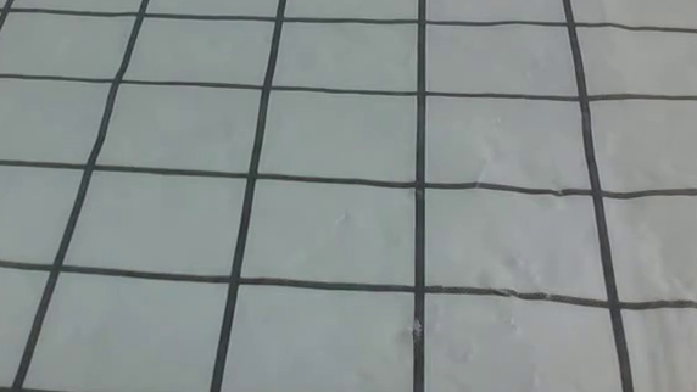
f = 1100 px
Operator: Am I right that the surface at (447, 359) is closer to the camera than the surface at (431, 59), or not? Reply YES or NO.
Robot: YES
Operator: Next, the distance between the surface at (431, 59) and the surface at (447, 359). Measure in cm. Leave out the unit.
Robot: 11.9
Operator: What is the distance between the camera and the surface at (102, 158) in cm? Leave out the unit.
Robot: 32.0
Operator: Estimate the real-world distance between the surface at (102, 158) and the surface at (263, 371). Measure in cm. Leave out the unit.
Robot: 9.1
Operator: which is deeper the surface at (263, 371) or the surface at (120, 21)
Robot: surface at (120, 21)
